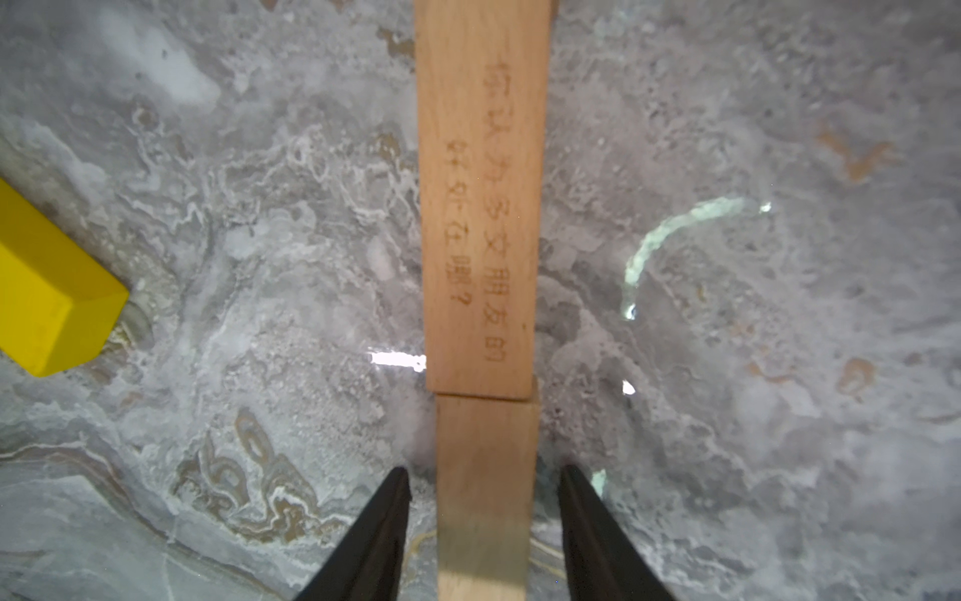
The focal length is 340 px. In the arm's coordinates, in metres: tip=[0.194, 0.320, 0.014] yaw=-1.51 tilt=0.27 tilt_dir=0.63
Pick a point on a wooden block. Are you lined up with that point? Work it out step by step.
Wooden block: pixel (482, 40)
Spot straight below the gripper: (482, 487)
Offset right in the image ≈ 0.001 m
Offset up in the image ≈ 0.099 m
Image right, in the arm's axes = (cos(yaw), sin(yaw)) = (cos(-1.51), sin(-1.51)) = (0.061, -0.998)
Image up, in the arm's axes = (-sin(yaw), cos(yaw)) = (0.998, 0.061)
Move = offset right · image right + offset up · image up = 0.001 · (0.061, -0.998) + 0.099 · (0.998, 0.061) = (0.099, 0.005) m
Target = tip + move = (0.194, 0.320) + (0.099, 0.005) = (0.293, 0.325) m
Length of the move = √(0.099² + 0.005²) = 0.099 m
Lined up (within 0.02 m)? 0.099 ≥ 0.02, so no
